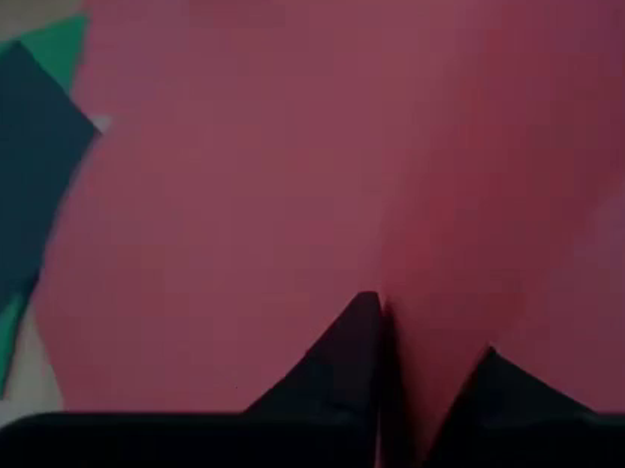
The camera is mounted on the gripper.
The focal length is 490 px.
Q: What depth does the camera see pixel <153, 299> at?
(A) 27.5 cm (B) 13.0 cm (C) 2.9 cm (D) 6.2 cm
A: A
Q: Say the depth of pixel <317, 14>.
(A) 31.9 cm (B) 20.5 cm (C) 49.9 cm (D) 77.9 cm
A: A
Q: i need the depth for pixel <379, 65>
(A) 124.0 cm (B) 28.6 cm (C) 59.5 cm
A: B
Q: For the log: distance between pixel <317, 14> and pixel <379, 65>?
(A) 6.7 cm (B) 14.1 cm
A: A
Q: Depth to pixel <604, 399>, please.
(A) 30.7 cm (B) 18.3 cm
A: B
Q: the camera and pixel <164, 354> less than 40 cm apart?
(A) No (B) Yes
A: B
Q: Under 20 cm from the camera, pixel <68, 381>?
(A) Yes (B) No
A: B
